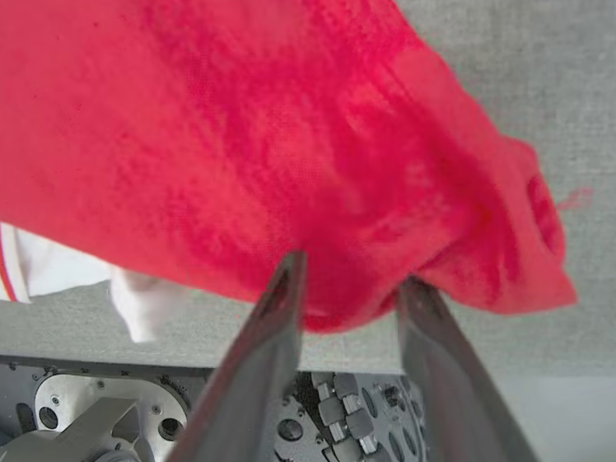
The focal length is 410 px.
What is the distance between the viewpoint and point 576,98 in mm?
105

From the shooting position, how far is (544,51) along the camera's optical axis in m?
0.103

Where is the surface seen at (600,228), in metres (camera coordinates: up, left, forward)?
(0.001, -0.088, 0.113)

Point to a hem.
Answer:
(519, 276)

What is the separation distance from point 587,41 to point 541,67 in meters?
0.013

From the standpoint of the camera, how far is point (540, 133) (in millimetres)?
109

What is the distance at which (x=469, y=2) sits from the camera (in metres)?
0.104

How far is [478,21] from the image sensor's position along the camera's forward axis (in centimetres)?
10.4

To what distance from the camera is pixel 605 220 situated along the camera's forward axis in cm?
11.2

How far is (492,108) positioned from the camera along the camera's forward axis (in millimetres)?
109

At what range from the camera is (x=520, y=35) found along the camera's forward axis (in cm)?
10.3

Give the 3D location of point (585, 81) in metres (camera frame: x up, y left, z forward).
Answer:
(0.041, -0.076, 0.103)
